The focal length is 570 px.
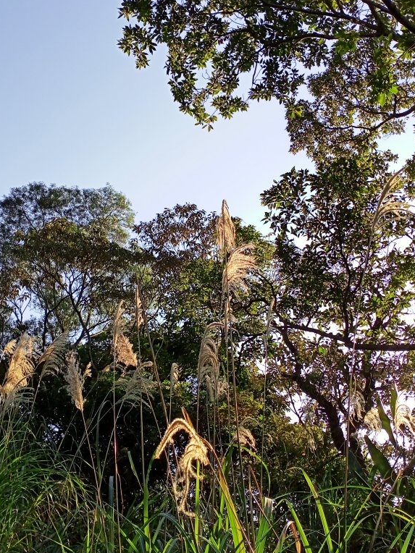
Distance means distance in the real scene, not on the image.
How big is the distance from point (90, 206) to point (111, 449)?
960 centimetres

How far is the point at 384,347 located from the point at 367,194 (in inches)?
81.7

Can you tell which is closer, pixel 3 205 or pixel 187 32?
pixel 187 32

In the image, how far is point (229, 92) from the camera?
7746 mm

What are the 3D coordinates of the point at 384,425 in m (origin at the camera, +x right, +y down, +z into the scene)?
(0.78, 0.66, 2.57)

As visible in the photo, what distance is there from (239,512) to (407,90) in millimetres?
8230

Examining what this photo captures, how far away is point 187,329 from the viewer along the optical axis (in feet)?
33.6

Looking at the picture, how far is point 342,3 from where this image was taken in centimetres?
732

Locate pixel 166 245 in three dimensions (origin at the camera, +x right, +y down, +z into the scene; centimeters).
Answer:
(-91, -69, 1277)

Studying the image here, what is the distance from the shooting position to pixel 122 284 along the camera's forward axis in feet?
44.0

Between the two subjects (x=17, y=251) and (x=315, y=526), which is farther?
(x=17, y=251)

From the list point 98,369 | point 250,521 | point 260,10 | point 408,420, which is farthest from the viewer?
point 98,369

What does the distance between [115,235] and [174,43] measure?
10535 mm

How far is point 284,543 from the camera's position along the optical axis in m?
2.63

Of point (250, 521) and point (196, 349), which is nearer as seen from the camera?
point (250, 521)

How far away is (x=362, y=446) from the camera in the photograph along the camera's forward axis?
14.4 ft

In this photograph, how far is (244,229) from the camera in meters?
10.6

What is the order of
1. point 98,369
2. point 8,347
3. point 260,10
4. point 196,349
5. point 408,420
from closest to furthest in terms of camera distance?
point 408,420, point 8,347, point 260,10, point 196,349, point 98,369

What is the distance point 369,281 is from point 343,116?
2969 mm

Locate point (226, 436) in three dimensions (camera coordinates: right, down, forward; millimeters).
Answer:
(256, 2217, 8009)

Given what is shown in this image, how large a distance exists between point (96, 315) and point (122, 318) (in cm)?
1225

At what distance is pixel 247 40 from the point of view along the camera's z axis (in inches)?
288

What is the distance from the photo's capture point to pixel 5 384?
3.68 meters
